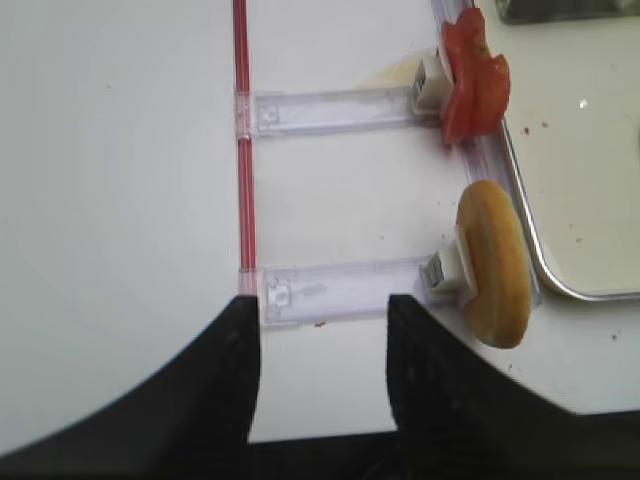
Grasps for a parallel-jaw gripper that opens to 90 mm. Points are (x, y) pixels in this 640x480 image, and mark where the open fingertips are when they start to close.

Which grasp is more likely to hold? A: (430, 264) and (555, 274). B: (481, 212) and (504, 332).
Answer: A

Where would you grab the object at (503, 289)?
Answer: [[449, 241], [537, 286]]

